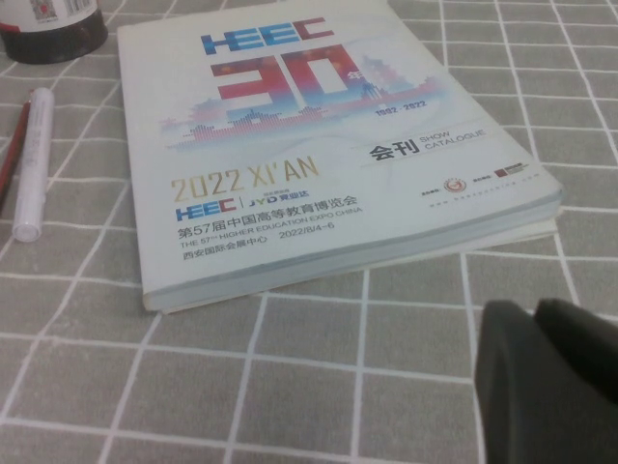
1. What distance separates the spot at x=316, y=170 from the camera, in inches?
around 12.8 inches
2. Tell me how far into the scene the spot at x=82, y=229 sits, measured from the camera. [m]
around 0.324 metres
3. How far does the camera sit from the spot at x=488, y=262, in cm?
around 29.5 centimetres
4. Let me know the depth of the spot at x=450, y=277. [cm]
around 28.8 centimetres
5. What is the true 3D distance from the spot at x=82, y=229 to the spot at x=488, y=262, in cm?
around 21.8 centimetres
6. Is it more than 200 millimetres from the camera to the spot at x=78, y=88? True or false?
true
